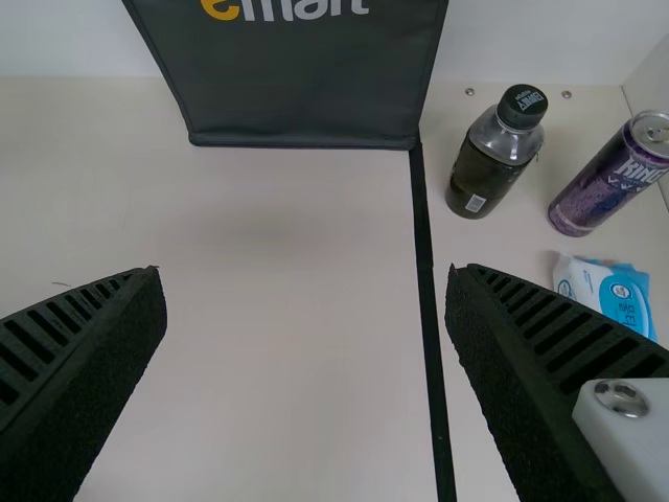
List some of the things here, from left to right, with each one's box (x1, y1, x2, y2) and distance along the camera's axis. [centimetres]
1. dark gray bag: [123, 0, 447, 150]; 44.6 cm
2. plastic bottle: [446, 85, 548, 219]; 39.4 cm
3. purple beverage can: [548, 111, 669, 236]; 36.6 cm
4. white blue wipes packet: [553, 255, 656, 341]; 40.3 cm

